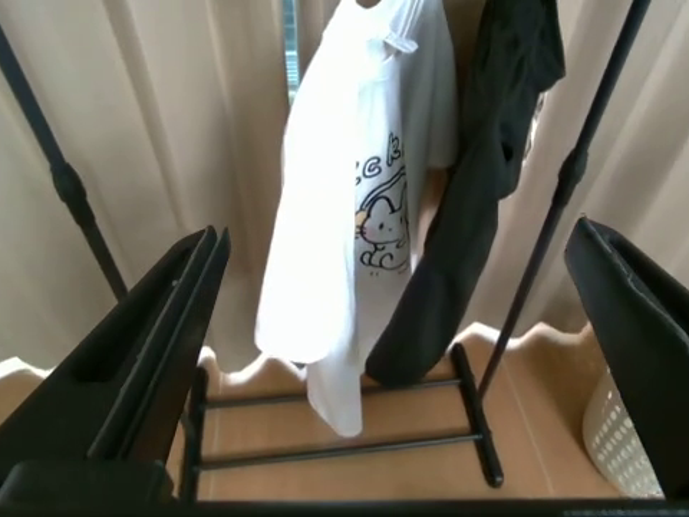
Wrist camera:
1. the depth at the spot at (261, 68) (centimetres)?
75.0 cm
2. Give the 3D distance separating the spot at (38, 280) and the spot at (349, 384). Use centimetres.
82.2 cm
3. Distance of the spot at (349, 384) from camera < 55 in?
yep
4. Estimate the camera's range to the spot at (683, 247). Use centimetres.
116.9 cm
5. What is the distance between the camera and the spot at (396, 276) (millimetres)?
790 mm
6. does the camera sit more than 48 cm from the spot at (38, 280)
yep
